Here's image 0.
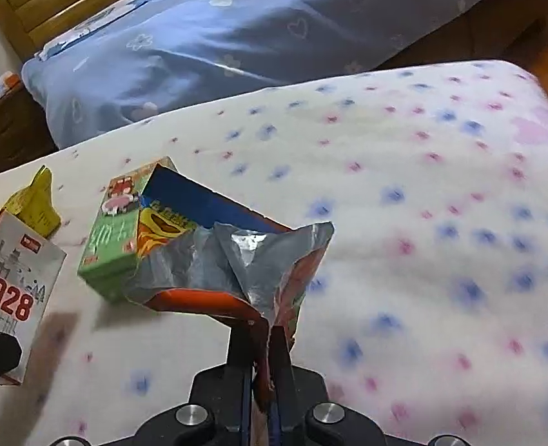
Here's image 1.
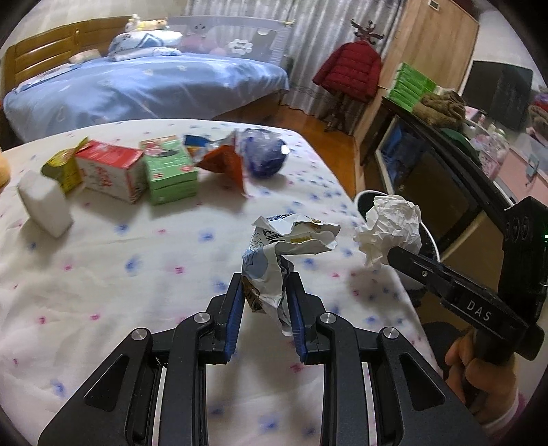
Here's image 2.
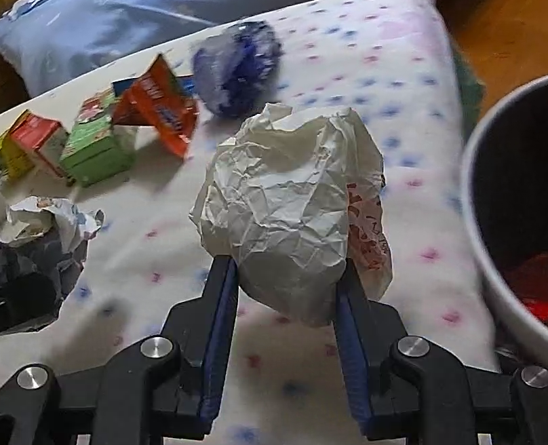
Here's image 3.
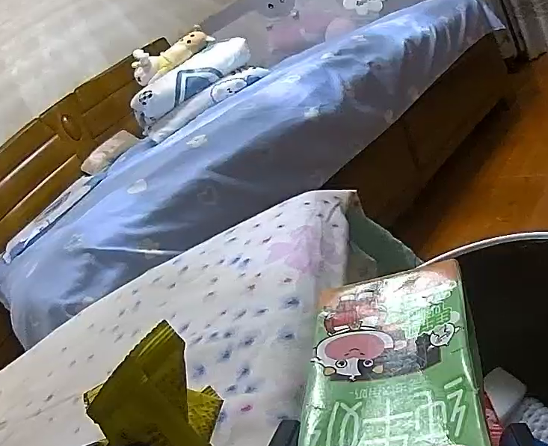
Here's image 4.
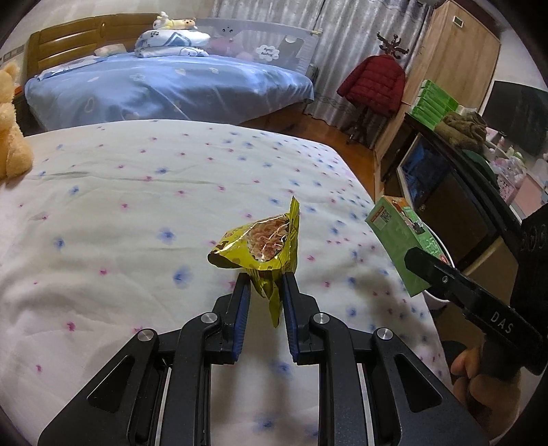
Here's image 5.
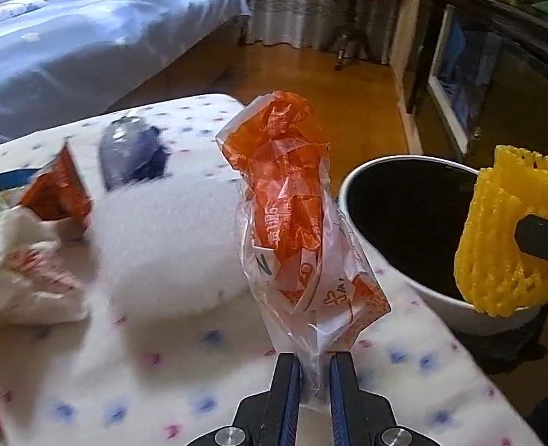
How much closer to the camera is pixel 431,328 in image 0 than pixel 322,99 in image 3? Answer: 890 mm
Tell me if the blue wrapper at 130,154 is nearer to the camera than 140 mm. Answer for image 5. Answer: no
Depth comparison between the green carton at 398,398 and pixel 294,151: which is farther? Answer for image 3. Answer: pixel 294,151
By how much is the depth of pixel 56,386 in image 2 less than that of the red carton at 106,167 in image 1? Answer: 84 mm
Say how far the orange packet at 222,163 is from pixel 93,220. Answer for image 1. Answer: 150 mm
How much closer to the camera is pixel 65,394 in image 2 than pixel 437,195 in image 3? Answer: 1244 mm
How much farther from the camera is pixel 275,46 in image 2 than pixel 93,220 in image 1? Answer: 138 mm
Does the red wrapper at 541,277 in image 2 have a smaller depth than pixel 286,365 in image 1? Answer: no
